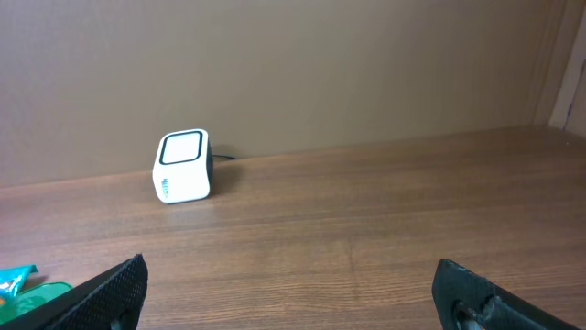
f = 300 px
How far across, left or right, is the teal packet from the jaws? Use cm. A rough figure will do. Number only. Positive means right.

-34

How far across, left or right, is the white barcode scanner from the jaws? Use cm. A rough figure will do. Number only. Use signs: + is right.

-18

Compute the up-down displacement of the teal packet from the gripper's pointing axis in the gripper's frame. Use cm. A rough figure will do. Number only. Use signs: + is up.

-20

